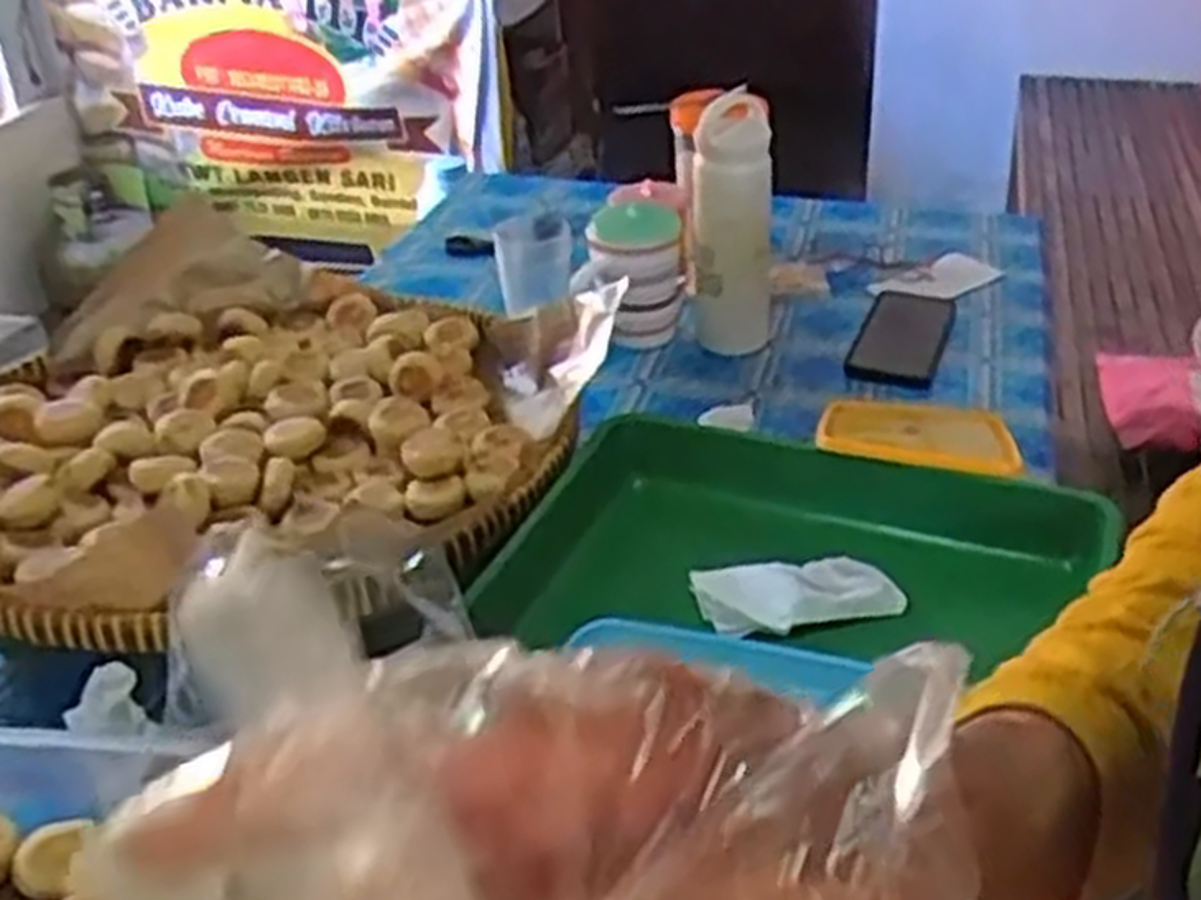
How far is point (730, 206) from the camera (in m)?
1.13
